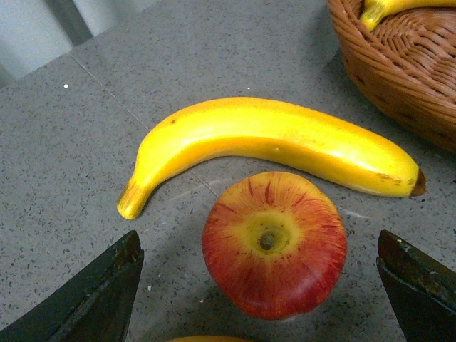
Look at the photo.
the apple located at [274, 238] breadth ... 6 cm
